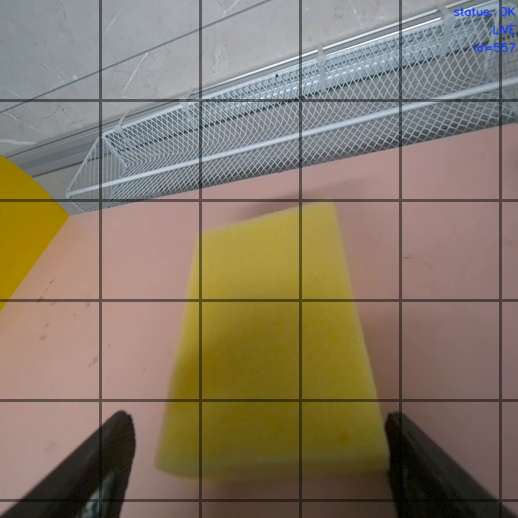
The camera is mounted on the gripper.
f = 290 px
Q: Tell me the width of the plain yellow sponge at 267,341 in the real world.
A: 2.6 in.
